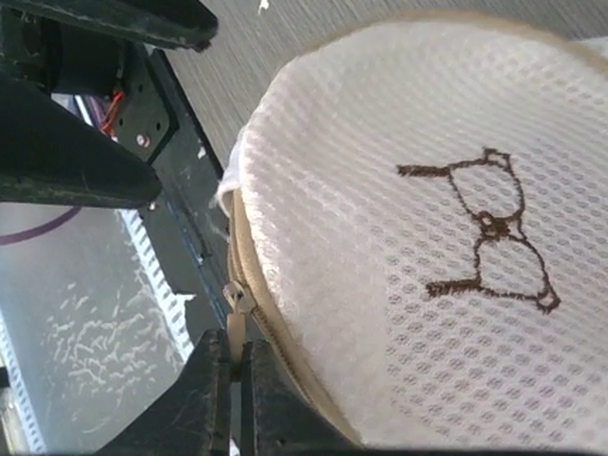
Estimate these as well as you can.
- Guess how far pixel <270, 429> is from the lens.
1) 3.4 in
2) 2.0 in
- 1
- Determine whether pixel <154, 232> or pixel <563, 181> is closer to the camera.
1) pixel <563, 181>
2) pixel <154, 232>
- 1
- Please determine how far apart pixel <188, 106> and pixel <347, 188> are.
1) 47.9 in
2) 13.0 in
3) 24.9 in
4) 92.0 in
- 2
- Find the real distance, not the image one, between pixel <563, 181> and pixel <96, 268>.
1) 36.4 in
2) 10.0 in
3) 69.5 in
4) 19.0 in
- 4
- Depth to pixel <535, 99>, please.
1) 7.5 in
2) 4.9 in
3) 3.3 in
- 1
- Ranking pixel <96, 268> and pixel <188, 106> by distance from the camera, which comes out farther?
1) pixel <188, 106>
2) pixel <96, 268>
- 2
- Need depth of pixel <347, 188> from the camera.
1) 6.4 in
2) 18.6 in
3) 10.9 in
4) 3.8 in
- 1
